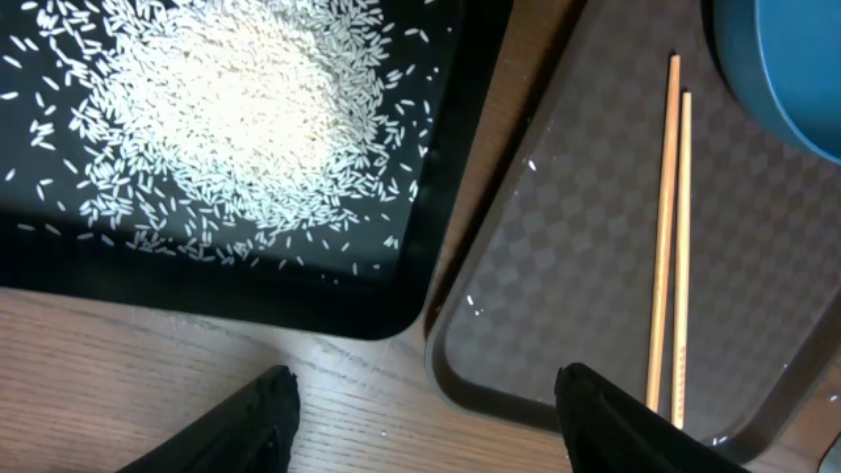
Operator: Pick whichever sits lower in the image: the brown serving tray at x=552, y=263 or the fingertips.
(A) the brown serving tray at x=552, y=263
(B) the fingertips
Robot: B
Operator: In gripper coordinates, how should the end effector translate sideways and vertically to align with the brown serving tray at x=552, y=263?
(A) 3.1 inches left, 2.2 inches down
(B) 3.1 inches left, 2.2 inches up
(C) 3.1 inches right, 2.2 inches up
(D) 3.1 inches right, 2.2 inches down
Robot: D
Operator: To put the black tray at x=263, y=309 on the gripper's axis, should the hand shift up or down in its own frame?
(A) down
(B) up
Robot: A
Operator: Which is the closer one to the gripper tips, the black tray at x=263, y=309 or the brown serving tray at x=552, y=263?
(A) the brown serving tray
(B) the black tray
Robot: B
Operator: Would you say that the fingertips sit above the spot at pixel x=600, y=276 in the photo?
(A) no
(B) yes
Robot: A
